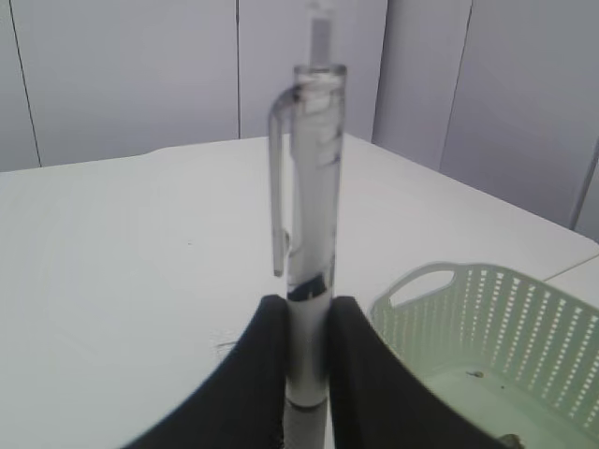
Input: Which sits further from the lens, the spot at pixel (212, 210) or the spot at pixel (369, 131)?
Output: the spot at pixel (369, 131)
Input: Estimate, in the real 3D scene, the distance from the spot at pixel (212, 210) to the spot at pixel (233, 128).
Output: 45.8 centimeters
Input: Can you tell how far the spot at pixel (431, 63) is from the camera?
Output: 108.3 centimeters
Input: Which is nearest the camera out of the spot at pixel (455, 87) and the spot at pixel (529, 298)?
Output: the spot at pixel (529, 298)
Input: How far back from the lens is the spot at pixel (233, 128)?
Output: 104.9 centimeters
Input: depth of the spot at pixel (498, 387)
Output: 36.6 centimeters
Input: Based on this photo, what's the distance between the spot at pixel (529, 298) and the spot at pixel (498, 387)?
Output: 7.6 centimeters
